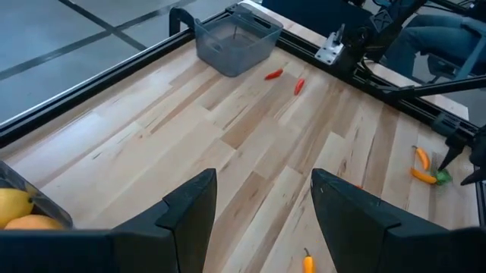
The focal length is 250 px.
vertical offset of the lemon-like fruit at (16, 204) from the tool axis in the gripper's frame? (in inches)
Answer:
Down 4.4 inches
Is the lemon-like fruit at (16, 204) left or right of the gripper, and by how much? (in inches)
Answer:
Left 10.8 inches
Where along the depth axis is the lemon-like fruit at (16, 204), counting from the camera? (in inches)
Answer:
11.1 inches
